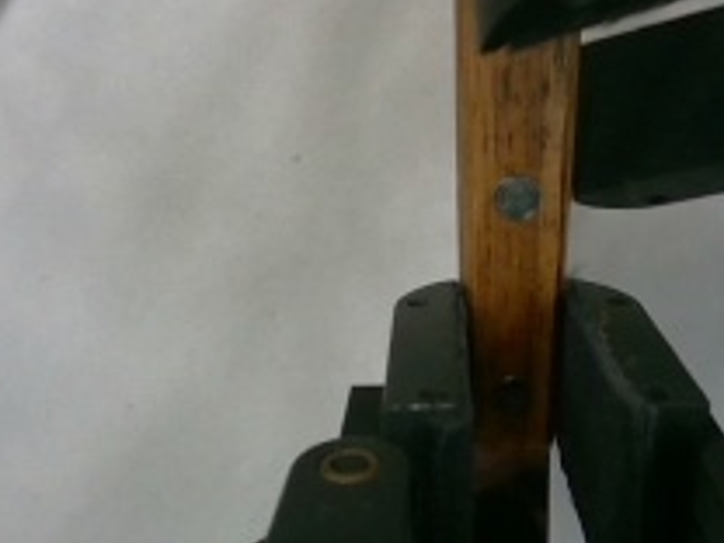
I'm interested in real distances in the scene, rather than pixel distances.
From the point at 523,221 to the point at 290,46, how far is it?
10.1 centimetres

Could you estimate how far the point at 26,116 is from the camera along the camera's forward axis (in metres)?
0.172

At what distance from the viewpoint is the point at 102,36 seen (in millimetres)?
174

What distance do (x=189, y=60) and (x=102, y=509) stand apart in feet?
0.316

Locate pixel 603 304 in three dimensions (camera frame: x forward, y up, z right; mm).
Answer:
(88, -4, 29)

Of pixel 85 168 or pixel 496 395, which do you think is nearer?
pixel 496 395

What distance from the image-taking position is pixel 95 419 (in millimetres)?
159

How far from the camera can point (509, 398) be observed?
96mm

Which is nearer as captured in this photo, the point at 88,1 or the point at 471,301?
the point at 471,301

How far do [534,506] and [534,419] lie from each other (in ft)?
0.040

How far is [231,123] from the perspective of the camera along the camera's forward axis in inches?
6.66

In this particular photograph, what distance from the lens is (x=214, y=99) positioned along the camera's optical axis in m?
0.170

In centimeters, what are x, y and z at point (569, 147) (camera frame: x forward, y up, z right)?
(8.5, 1.4, 2.4)

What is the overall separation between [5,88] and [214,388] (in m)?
0.079

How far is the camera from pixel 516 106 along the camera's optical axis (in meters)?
0.083

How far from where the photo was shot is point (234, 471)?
156mm
